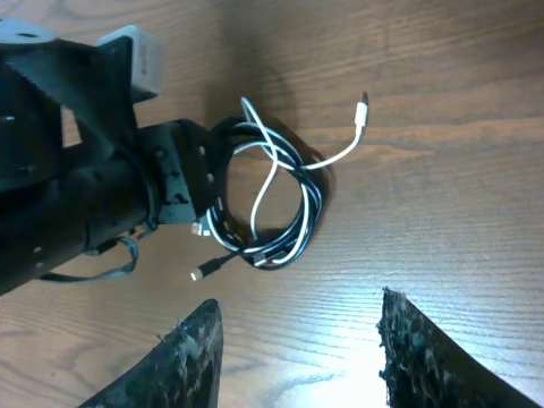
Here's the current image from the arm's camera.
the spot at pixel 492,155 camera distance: 25.8 cm
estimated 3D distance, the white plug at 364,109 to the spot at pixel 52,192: 22.9 cm
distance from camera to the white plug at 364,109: 30.1 cm
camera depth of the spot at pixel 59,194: 19.4 cm
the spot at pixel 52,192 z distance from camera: 19.2 cm
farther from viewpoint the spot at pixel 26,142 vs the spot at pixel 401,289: the spot at pixel 401,289
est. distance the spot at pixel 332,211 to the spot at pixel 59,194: 20.3 cm
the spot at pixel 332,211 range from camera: 31.7 cm
